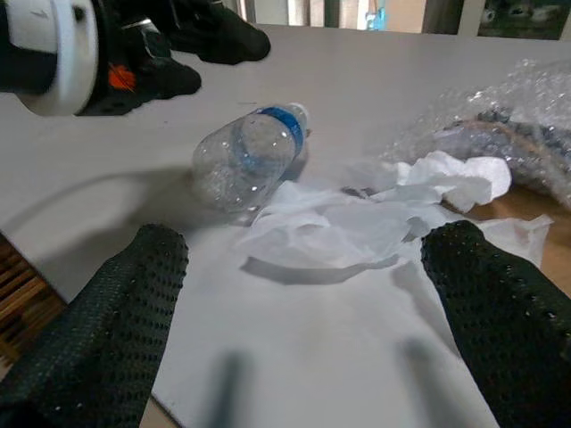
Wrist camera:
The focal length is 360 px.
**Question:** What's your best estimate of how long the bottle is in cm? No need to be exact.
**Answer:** 9

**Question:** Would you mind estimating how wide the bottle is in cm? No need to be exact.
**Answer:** 5

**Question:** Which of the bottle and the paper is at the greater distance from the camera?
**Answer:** bottle

